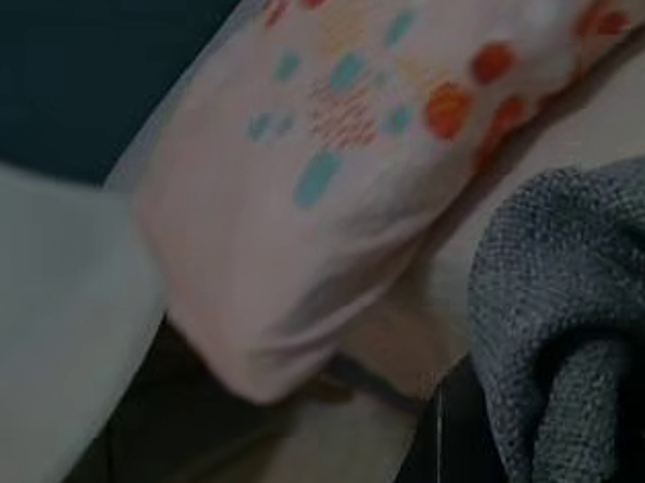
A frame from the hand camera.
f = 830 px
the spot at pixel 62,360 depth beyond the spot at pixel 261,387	34.8 cm
